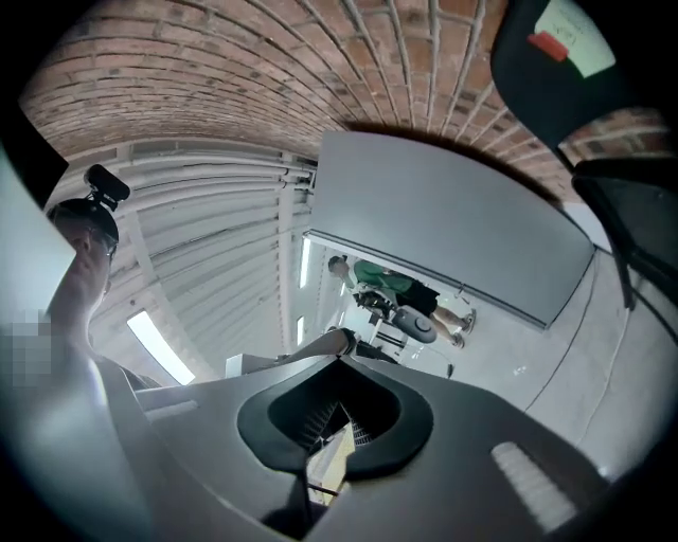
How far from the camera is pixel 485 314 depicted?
1.216m

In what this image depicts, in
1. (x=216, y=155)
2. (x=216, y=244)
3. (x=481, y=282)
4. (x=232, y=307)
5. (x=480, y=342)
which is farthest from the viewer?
(x=232, y=307)

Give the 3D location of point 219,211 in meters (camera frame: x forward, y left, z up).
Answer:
(1.490, 1.350, 0.727)

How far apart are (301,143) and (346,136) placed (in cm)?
87.0

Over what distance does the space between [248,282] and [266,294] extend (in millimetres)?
556

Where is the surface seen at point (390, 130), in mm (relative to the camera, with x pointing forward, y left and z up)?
(549, -224, 642)

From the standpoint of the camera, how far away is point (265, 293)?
274.4cm

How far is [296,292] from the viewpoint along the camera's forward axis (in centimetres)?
335.2

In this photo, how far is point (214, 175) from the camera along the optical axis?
103.3 centimetres

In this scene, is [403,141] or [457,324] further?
[457,324]

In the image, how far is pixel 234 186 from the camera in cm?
120.2

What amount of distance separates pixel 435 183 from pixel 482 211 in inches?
8.29

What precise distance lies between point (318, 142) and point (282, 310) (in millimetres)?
3090

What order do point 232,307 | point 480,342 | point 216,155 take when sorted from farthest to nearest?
point 232,307, point 480,342, point 216,155

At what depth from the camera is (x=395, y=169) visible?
0.551 meters

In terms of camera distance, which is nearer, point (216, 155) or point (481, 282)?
point (481, 282)

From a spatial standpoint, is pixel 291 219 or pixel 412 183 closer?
pixel 412 183

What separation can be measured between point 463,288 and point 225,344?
3044 millimetres

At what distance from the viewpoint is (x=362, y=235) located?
72.6 cm

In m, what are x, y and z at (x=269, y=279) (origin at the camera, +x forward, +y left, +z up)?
(2.740, 1.256, -0.080)

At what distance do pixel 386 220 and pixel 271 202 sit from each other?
82.79 inches

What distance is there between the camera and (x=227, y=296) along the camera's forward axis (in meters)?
1.994

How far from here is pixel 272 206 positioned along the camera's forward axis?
86.58 inches
